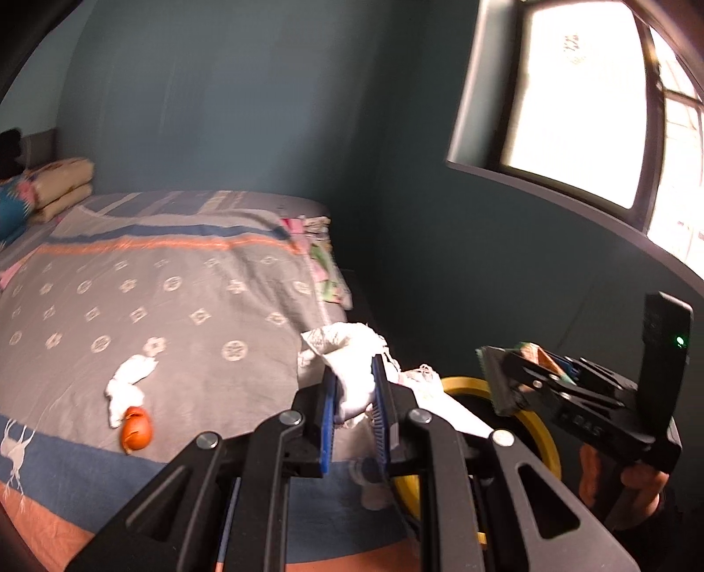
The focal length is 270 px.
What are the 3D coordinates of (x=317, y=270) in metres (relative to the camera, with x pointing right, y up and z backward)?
(-0.091, 0.075, -0.713)

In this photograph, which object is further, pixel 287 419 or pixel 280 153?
pixel 280 153

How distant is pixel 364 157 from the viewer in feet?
5.01

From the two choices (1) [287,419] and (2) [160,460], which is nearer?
(1) [287,419]

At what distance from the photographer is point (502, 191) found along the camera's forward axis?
0.58 metres

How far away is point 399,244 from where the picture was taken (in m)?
1.21

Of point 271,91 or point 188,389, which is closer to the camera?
point 188,389

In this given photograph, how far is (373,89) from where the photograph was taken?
4.223 ft

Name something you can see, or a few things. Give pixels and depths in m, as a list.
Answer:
- white tissue (352, 361): 0.114 m
- bed (185, 281): 0.542 m

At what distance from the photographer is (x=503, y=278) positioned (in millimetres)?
582

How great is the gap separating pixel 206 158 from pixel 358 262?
4.082 feet

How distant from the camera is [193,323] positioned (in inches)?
18.41

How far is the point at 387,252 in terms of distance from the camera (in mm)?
1358

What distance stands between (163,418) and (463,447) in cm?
39.3

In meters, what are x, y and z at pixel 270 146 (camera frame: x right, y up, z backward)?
(-0.491, 0.920, -1.391)

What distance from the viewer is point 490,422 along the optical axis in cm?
38.3

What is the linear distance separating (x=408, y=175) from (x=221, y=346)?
3.604 ft

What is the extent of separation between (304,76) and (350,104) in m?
0.34
